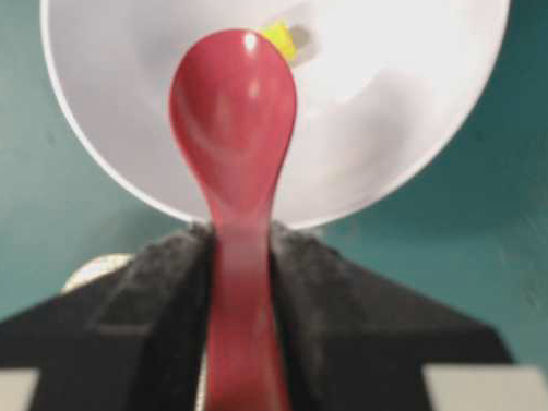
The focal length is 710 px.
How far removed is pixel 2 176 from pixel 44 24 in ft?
0.323

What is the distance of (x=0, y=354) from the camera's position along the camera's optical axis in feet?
0.259

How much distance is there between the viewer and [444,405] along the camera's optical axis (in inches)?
2.94

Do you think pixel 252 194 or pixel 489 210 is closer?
pixel 252 194

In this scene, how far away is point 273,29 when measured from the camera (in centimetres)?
26.2

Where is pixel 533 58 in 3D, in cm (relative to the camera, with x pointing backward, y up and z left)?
(-26.5, 5.4, -9.6)

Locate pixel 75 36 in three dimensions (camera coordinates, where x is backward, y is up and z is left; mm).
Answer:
(-244, 59, 69)

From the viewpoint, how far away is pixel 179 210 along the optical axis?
226 mm

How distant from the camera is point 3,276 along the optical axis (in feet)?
1.029

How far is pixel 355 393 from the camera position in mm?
76

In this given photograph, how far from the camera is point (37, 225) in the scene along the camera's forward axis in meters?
0.309

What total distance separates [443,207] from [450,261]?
2.1cm

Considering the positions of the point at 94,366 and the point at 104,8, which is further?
the point at 104,8

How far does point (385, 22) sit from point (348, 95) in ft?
0.096

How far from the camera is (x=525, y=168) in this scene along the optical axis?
266mm

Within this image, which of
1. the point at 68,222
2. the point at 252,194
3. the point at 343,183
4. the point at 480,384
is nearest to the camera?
the point at 480,384

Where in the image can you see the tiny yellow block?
(280, 39)

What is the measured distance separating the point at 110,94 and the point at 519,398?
0.201 metres
